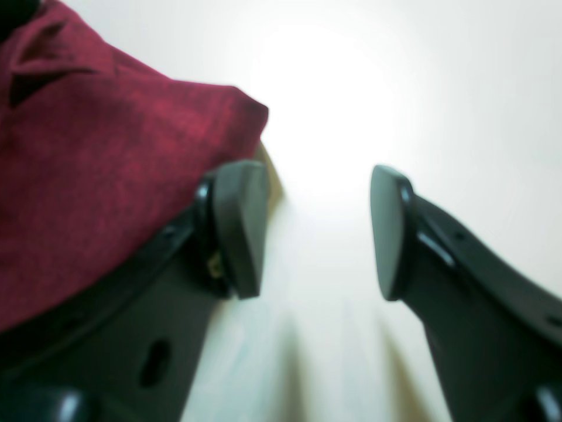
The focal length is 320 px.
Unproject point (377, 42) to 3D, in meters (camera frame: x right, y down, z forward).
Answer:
(0.063, -0.109, 0.202)

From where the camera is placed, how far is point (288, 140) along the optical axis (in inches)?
7.62

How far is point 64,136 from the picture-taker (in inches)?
6.01

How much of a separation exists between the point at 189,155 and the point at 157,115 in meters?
0.026

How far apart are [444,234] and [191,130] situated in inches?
4.22

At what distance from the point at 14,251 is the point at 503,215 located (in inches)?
8.88

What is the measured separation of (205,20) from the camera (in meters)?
0.234

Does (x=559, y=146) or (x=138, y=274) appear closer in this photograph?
(x=138, y=274)

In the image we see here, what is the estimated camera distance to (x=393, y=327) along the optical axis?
15.0 centimetres

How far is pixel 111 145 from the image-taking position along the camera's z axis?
0.146 meters

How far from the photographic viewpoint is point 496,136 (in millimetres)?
169

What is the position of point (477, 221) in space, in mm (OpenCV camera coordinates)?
(103, 6, 157)

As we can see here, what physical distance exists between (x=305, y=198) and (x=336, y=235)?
2.8 cm

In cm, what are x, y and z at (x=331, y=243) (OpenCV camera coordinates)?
(2.7, 1.7, 16.9)

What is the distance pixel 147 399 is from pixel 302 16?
9.14 inches

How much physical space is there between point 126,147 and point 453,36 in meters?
0.200

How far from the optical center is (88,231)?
13.6 centimetres

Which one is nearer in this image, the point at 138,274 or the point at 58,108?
the point at 138,274

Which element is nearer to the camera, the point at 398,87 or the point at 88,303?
the point at 88,303

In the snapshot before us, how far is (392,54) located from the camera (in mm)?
197

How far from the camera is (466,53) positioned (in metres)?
0.187
